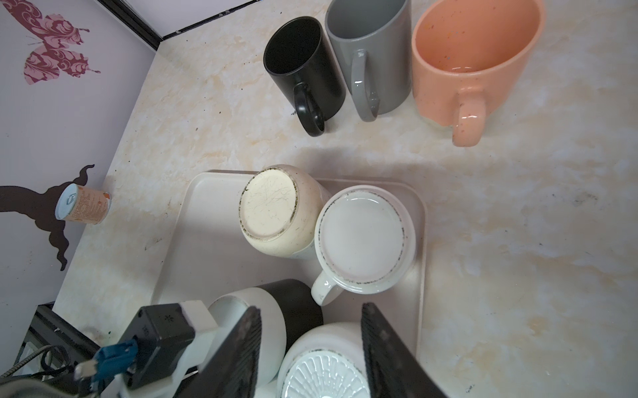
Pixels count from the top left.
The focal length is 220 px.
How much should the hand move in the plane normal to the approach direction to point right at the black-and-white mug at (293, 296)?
In the gripper's own frame, pointing the fingers straight at the black-and-white mug at (293, 296) calls for a shift of 1.4 cm left and 10.9 cm down.
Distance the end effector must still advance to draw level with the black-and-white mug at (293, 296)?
Depth-wise, along the approach, the black-and-white mug at (293, 296) lies in front of the fingers by 9.8 cm.
